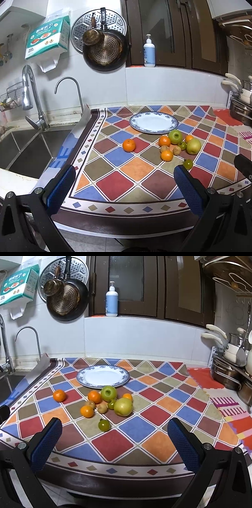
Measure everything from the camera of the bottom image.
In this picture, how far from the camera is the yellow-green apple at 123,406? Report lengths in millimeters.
roughly 322 mm

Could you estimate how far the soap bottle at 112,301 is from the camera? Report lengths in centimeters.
roughly 53.5 cm

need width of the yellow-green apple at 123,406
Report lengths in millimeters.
roughly 49 mm

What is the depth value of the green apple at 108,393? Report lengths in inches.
roughly 15.0 in

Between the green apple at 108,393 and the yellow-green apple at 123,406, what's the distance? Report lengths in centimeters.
roughly 7.6 cm

